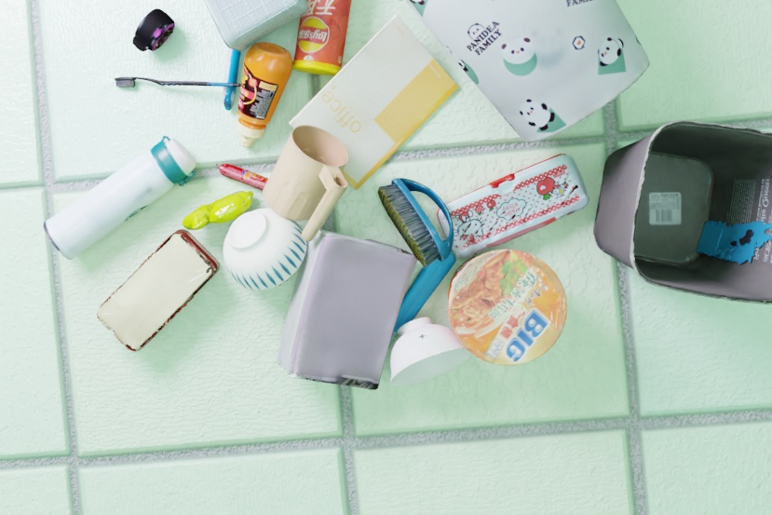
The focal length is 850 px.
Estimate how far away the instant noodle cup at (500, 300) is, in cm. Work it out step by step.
Edge pixels: (447, 306), (566, 306)
True size across the line of sight ≈ 16.0 cm
Apparent size = 566 − 447 = 119 px
Distance = focal length × true size / apparent size = 850 × 16.0 / 119 = 114.3 cm
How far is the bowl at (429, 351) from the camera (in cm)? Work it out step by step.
Edge pixels: (390, 354), (470, 354)
True size across the line of sight ≈ 10.9 cm
Apparent size = 470 − 390 = 80 px
Distance = focal length × true size / apparent size = 850 × 10.9 / 80 = 115.8 cm
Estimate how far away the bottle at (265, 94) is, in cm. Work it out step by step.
Edge pixels: (285, 49), (244, 145)
True size across the line of sight ≈ 14.5 cm
Apparent size = √((285 − 244)² + (145 − 49)²) = 104 px
Distance = focal length × true size / apparent size = 850 × 14.5 / 104 = 118.5 cm
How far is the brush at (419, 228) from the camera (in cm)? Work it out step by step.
Edge pixels: (395, 179), (447, 257)
True size across the line of sight ≈ 12.6 cm
Apparent size = √((447 − 395)² + (257 − 179)²) = 94 px
Distance = focal length × true size / apparent size = 850 × 12.6 / 94 = 113.9 cm
